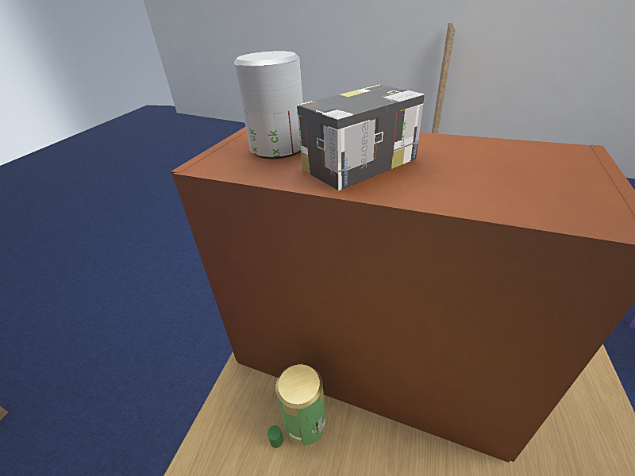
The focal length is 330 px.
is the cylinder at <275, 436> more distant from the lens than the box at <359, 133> yes
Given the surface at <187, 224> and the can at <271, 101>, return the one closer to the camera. the can at <271, 101>
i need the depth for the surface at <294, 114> 38.9cm
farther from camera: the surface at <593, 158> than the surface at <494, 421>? no
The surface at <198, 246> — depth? 46.6cm
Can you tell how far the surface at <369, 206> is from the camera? 31.7cm
